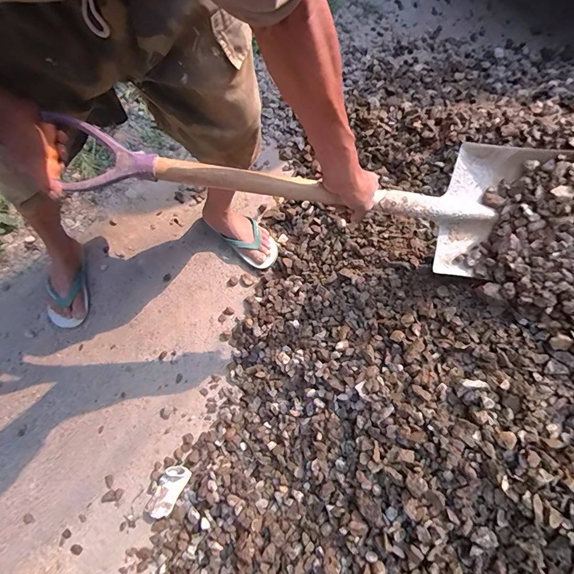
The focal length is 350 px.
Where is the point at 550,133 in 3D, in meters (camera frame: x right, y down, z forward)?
(0.526, -0.307, 0.698)

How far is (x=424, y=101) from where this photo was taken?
102.2 centimetres

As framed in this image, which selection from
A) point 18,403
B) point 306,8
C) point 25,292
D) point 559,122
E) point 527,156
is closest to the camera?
point 306,8

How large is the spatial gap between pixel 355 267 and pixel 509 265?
33.3 cm

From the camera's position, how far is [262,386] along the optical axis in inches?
34.62

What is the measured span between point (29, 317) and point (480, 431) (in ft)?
3.72

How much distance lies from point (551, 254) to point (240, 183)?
525mm

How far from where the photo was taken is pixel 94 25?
463 millimetres

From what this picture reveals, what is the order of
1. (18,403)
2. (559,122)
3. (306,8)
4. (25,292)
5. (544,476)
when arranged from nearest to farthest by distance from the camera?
(306,8)
(544,476)
(559,122)
(18,403)
(25,292)

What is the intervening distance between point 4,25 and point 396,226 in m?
0.76

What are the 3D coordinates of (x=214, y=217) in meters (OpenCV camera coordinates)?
(-0.215, -0.206, 1.036)

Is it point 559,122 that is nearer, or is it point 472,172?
point 472,172

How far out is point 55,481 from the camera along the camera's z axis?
2.835 ft

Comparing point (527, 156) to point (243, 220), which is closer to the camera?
point (527, 156)

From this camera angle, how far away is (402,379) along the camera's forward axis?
676 mm

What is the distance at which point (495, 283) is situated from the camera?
2.032ft

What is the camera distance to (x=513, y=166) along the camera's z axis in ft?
2.01

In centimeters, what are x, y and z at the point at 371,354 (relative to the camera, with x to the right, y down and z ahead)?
(17.8, 14.2, 73.2)

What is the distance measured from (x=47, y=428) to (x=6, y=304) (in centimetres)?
38.6

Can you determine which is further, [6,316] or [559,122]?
[6,316]

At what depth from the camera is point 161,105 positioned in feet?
2.02

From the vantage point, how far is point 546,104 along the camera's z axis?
2.766 feet

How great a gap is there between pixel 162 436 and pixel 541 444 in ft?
2.64
